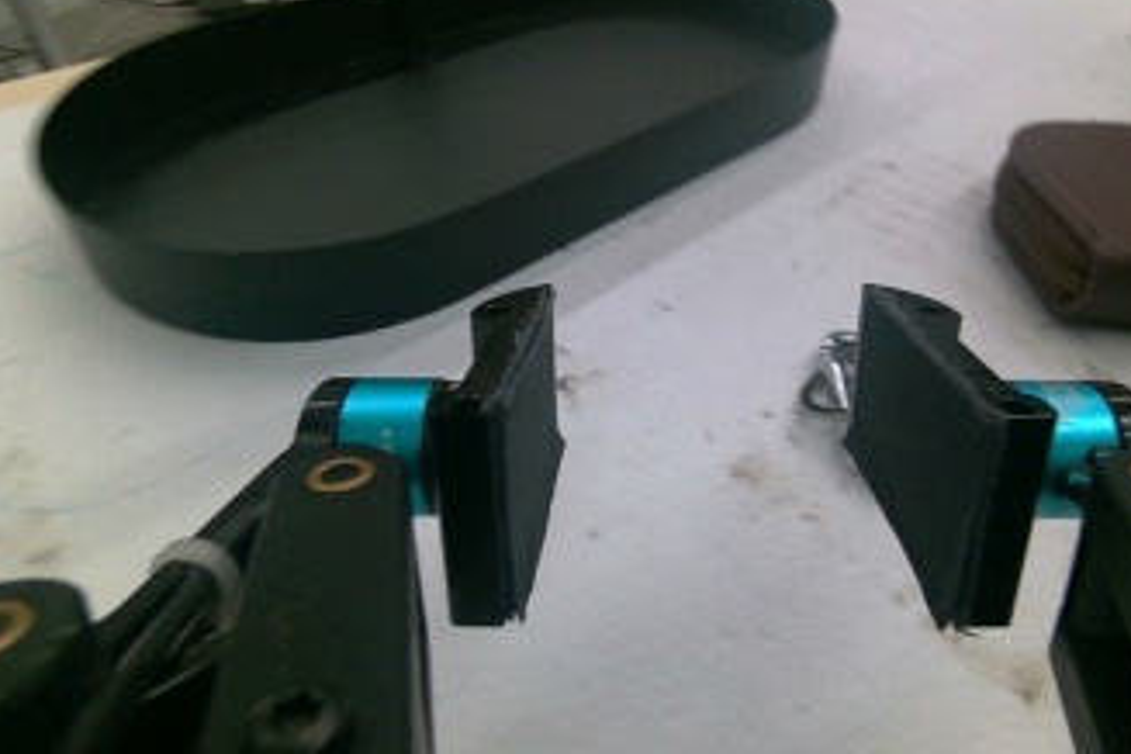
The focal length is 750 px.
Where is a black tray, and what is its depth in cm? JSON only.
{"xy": [319, 160], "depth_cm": 26.4}
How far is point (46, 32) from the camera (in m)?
1.380
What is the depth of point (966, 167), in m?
0.283
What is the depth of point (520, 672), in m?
0.142
